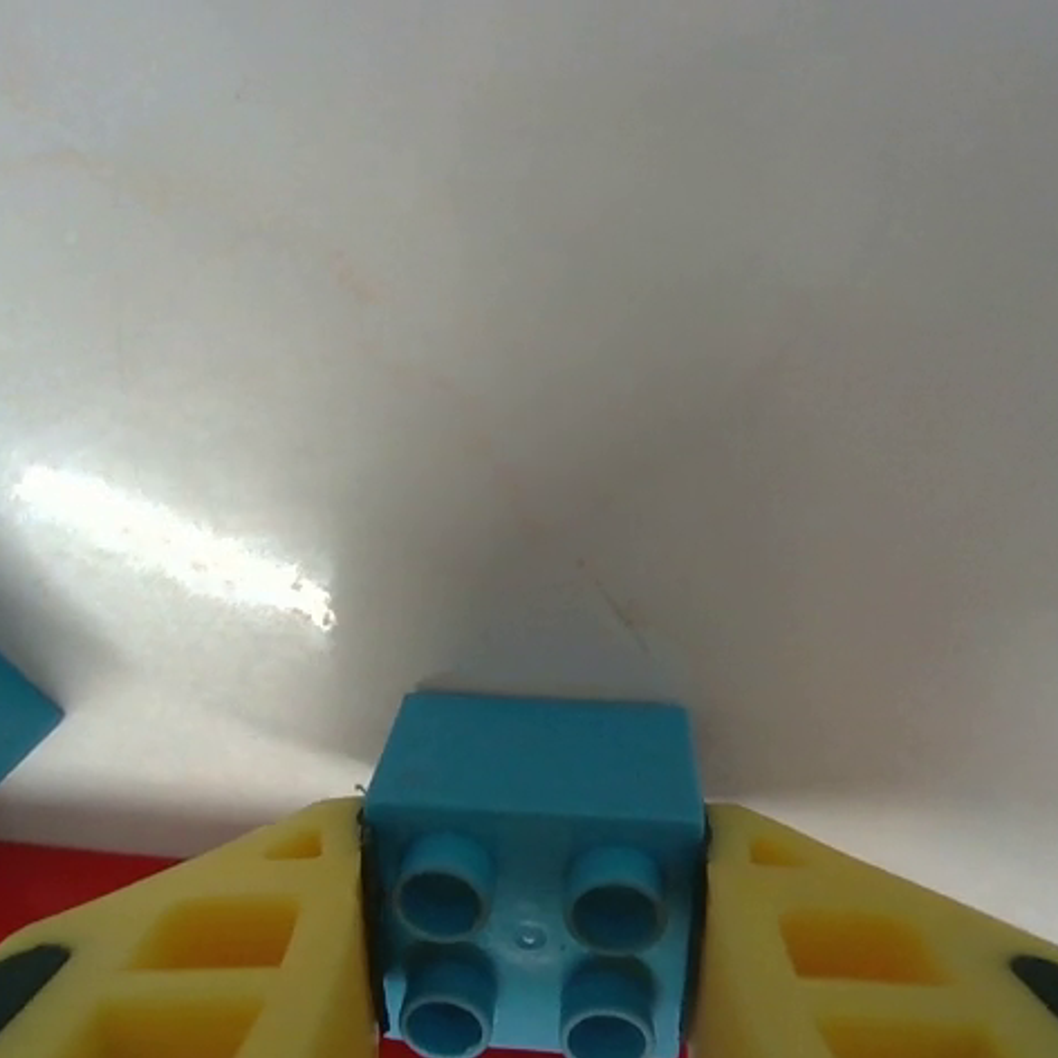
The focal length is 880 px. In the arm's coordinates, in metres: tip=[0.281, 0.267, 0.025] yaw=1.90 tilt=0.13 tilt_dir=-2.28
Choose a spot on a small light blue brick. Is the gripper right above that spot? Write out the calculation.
Small light blue brick: pixel (532, 886)
Where the gripper would land: (535, 853)
Gap right in the image ≈ 0.000 m
Gap up in the image ≈ 0.004 m
Image right, in the arm's axes = (cos(yaw), sin(yaw)) = (cos(1.90), sin(1.90)) = (-0.323, 0.946)
Image up, in the arm's axes = (-sin(yaw), cos(yaw)) = (-0.946, -0.323)
Move = gap right × image right + gap up × image up = 0.000 × (-0.323, 0.946) + 0.004 × (-0.946, -0.323) = (-0.004, -0.001) m
Target = tip + move = (0.281, 0.267) + (-0.004, -0.001) = (0.277, 0.266) m
Distance to move = √((-0.004)² + (-0.001)²) = 0.004 m
Lined up (within 0.02 m)? 0.004 < 0.02, so yes
